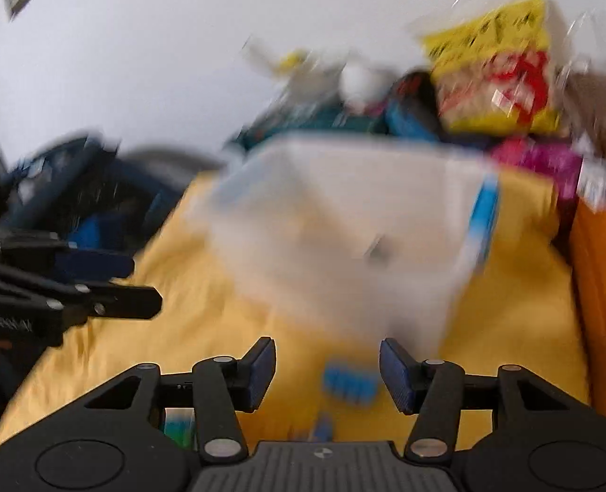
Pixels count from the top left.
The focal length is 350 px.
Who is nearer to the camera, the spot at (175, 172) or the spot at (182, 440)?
the spot at (182, 440)
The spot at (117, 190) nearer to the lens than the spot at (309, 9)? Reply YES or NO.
NO
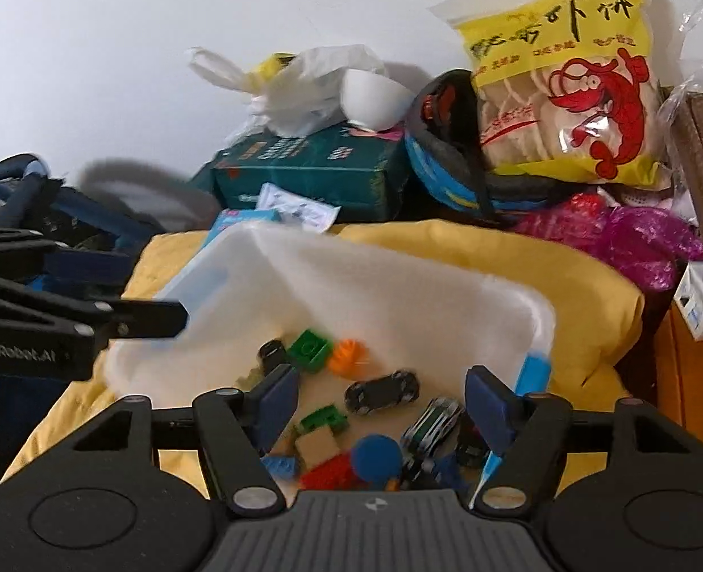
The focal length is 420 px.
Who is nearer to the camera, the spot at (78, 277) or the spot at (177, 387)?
the spot at (78, 277)
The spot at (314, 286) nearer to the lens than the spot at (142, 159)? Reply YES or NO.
YES
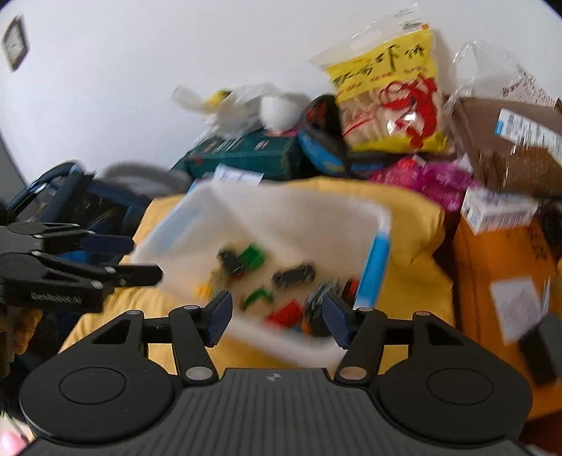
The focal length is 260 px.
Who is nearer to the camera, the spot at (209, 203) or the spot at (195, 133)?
the spot at (209, 203)
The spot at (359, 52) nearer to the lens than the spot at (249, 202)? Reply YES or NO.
NO
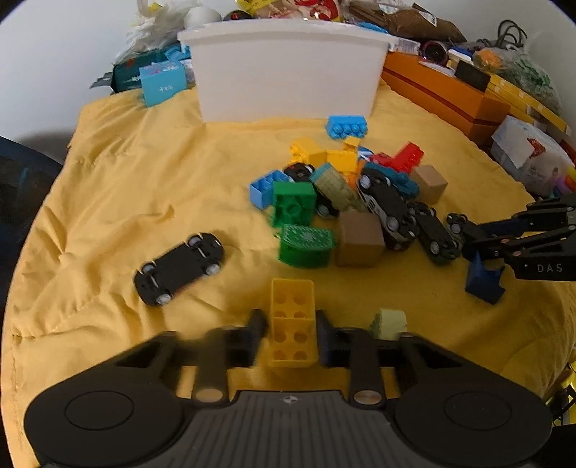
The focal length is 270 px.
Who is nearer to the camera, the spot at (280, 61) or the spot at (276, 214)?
the spot at (276, 214)
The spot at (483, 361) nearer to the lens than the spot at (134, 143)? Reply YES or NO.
YES
